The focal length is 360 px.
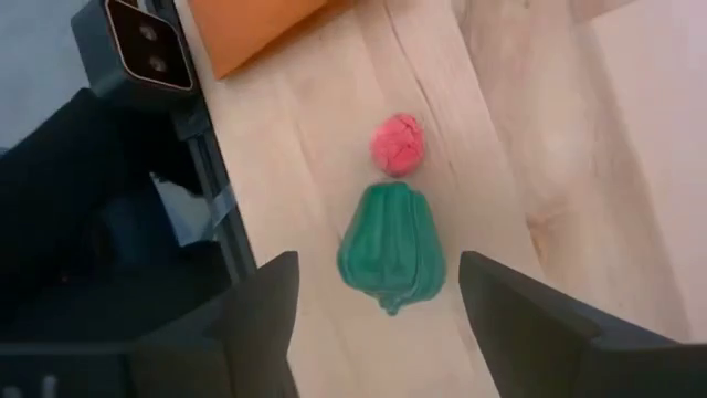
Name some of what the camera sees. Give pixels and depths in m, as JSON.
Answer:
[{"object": "green toy pepper", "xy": [392, 251], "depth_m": 0.151}, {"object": "small pink toy fruit", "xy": [397, 145], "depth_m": 0.172}]

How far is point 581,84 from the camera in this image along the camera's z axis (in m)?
0.160

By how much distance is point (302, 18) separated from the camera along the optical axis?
17.8 centimetres

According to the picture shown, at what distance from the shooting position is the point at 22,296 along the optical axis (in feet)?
0.968

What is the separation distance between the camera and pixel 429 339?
193 millimetres

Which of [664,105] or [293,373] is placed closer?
[664,105]

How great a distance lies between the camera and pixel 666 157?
0.505ft

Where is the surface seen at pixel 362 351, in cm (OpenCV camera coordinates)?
(0.7, 8.5, 20.5)

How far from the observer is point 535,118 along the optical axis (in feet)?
0.549

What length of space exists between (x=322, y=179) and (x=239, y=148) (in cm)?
5.7

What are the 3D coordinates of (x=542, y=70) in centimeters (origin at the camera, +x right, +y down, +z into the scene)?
(8.9, -6.1, 16.5)

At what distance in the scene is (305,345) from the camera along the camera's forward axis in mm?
216

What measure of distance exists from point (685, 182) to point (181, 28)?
10.86 inches

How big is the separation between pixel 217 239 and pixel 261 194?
0.044 m

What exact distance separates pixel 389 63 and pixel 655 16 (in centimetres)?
11.5

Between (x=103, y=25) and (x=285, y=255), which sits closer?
(x=285, y=255)

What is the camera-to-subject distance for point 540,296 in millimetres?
75

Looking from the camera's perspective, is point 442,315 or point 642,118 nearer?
point 642,118
